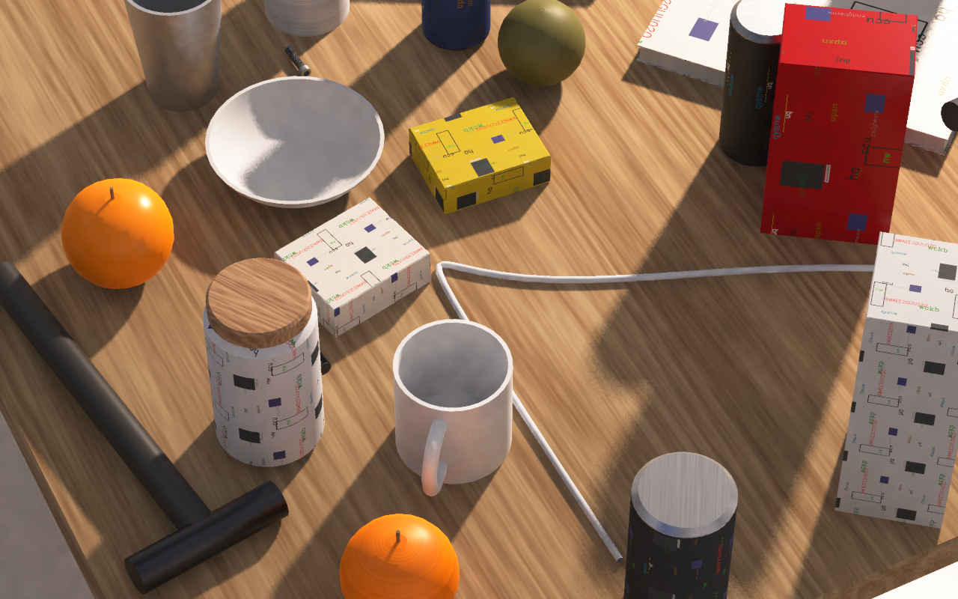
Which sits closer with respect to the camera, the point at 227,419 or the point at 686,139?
the point at 227,419

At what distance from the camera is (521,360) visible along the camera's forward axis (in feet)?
6.393

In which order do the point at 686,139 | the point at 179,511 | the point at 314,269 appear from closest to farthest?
the point at 179,511 < the point at 314,269 < the point at 686,139

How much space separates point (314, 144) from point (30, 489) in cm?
105.8

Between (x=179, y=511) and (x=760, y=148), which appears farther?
(x=760, y=148)

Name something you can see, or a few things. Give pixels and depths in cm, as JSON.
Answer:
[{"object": "box", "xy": [479, 155], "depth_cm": 204.1}]

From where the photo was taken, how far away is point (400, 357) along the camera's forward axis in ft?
6.093

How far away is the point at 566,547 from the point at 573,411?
116 millimetres

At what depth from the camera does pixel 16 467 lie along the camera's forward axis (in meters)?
3.041

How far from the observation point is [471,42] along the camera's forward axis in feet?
7.039

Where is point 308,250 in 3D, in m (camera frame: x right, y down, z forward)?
(-0.121, -0.035, 1.975)

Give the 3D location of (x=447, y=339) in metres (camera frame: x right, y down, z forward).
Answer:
(-0.021, 0.027, 1.882)

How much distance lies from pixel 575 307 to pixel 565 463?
141 millimetres

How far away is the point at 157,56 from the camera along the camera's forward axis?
2.061m

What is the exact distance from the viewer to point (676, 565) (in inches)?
67.92

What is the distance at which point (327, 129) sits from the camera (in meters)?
2.088

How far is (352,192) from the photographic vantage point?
80.90 inches

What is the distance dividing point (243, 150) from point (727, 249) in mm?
366
